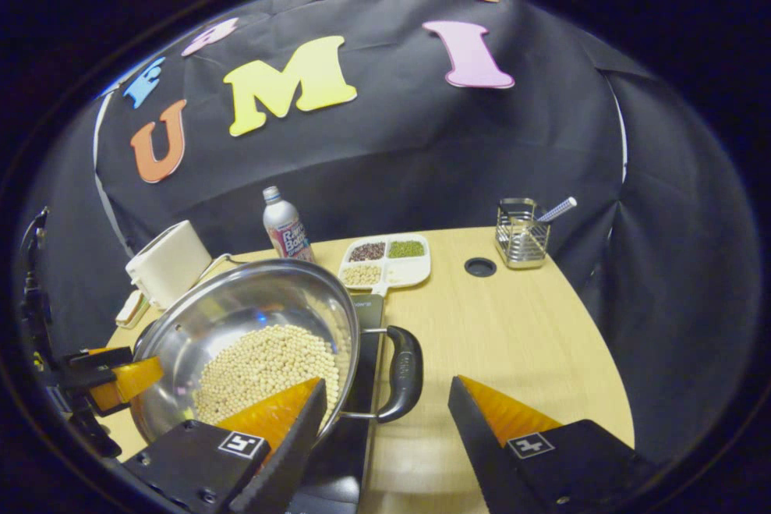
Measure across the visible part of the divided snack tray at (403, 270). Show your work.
True span ≈ 16.3 cm
Edge pixels: (339, 269), (430, 260)
Apparent span = √((430 − 339)² + (269 − 260)²) = 91 px
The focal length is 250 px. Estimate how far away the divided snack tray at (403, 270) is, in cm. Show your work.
Depth = focal length × true span / apparent span = 250 × 16.3 / 91 = 44.8 cm
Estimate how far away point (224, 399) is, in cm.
20.8
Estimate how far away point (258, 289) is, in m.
0.291
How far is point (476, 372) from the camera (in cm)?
25.2
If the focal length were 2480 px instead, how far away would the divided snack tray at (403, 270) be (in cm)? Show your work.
Depth = focal length × true span / apparent span = 2480 × 16.3 / 91 = 444.2 cm
